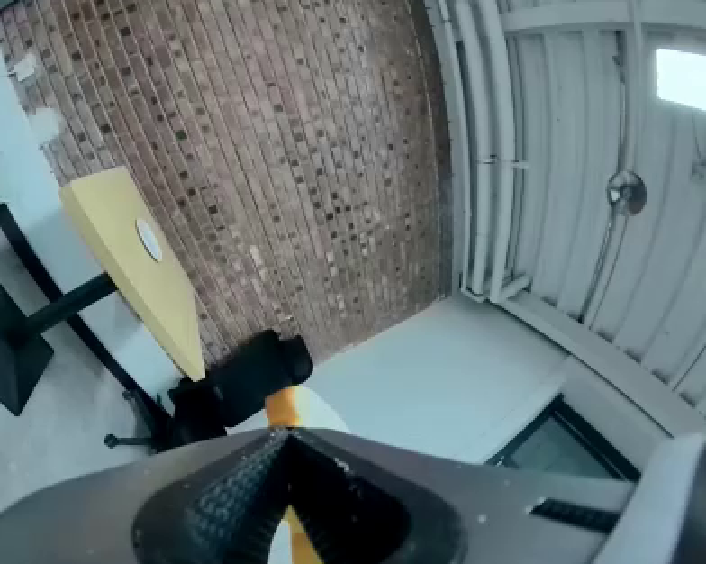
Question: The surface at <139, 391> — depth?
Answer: Roughly 129 centimetres

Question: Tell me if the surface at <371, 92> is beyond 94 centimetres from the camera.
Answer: Yes

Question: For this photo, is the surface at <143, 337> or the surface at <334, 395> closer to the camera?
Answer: The surface at <143, 337>

